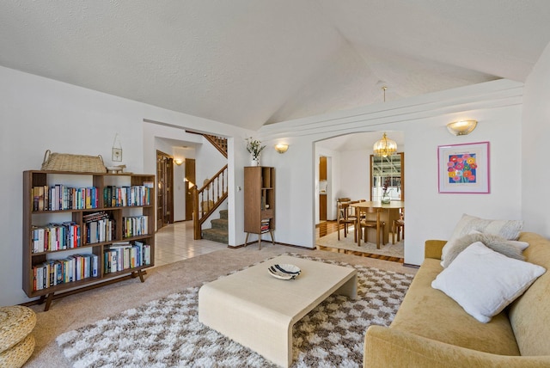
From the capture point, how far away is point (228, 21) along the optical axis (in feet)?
9.91

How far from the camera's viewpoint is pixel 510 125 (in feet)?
10.6

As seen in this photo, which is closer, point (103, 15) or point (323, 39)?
point (103, 15)

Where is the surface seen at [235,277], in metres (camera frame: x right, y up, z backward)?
(-0.38, -0.89, -2.46)

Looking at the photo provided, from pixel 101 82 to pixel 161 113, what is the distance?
0.91m

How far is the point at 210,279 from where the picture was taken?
3.34 meters

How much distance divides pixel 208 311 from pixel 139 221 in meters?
1.82

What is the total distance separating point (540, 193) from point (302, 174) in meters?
3.34

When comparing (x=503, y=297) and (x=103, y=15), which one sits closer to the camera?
(x=503, y=297)

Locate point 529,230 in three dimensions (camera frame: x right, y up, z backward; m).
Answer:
(2.78, -0.50, -2.80)

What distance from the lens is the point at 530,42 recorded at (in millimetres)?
2205

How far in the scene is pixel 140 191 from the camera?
3.38 meters

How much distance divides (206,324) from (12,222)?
2347mm

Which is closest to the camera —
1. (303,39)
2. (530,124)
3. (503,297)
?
(503,297)

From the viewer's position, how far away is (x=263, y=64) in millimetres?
3885

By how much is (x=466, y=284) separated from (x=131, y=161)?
12.7 ft

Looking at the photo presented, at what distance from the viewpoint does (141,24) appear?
2.68 meters

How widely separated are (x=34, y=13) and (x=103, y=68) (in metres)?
0.74

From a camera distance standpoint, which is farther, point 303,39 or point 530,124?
point 303,39

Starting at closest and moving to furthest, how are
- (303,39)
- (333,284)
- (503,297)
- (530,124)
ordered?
(503,297)
(333,284)
(530,124)
(303,39)

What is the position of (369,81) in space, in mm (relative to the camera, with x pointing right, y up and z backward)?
(1859, 2010, -5027)

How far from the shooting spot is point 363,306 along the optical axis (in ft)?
8.37

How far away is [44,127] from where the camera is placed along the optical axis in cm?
286
